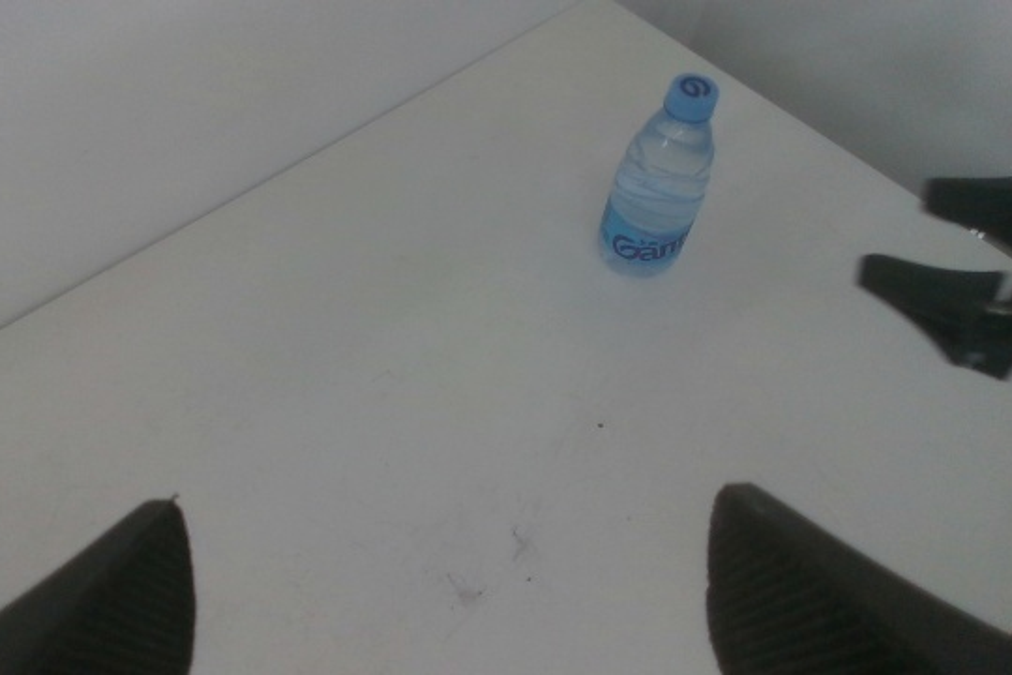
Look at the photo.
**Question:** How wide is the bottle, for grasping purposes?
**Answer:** 2.3in

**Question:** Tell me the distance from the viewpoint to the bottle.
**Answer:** 22.2in

